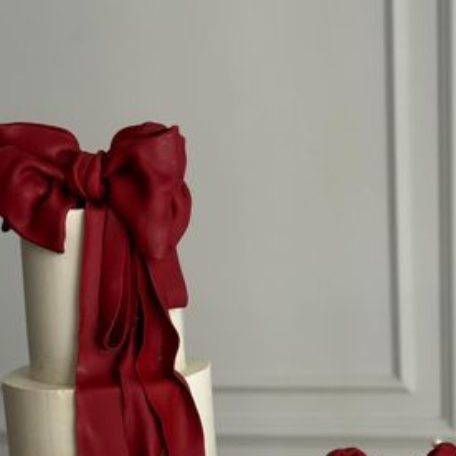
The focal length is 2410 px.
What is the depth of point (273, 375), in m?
2.139
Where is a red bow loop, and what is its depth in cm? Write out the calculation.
Position in the image: (149, 187)
Opposite edges: (141, 126), (161, 260)
Size in pixels = sqrt((161 - 141)^2 + (260 - 126)^2) = 135 px
True size: about 8.6 cm
Depth = focal length * true size / size in pixels = 2410 * 8.6 / 135 = 153.5 cm
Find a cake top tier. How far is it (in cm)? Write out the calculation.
Position in the image: (60, 306)
Opposite edges: (68, 213), (70, 384)
Size in pixels = sqrt((70 - 68)^2 + (384 - 213)^2) = 171 px
True size: about 11.1 cm
Depth = focal length * true size / size in pixels = 2410 * 11.1 / 171 = 156.4 cm
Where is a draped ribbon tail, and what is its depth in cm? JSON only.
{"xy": [111, 441], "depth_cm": 156.2}
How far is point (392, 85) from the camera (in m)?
2.015
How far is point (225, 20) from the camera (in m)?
2.046
